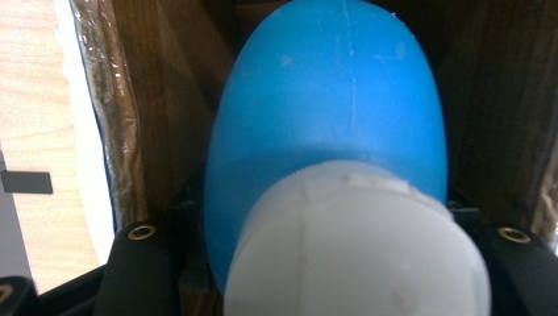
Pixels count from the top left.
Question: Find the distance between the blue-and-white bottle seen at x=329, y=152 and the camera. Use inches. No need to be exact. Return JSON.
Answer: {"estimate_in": 3}

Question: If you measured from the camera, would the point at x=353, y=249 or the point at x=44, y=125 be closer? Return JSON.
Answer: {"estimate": "point at x=353, y=249"}

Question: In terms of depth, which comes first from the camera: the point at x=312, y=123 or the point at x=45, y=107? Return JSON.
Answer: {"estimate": "point at x=312, y=123"}

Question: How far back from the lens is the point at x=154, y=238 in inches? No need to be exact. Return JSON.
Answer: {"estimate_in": 3}

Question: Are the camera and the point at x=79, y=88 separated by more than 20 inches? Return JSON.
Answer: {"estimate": false}

